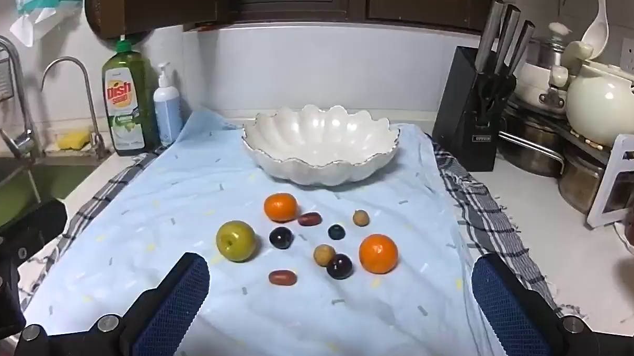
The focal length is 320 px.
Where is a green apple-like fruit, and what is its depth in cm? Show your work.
Location: (235, 238)
Endpoints: (221, 225), (251, 255)
Size in pixels = √((251 - 221)² + (255 - 225)²) = 42 px
Physical size ≈ 4.8 cm
Distance = focal length · physical size / size in pixels = 320 · 4.8 / 42 = 36.6 cm
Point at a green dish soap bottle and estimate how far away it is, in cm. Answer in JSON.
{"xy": [128, 97], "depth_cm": 55.1}
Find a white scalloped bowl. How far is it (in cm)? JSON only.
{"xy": [308, 146], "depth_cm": 65.2}
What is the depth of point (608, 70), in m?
0.372
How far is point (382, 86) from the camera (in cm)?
71.0
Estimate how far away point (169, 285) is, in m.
0.077
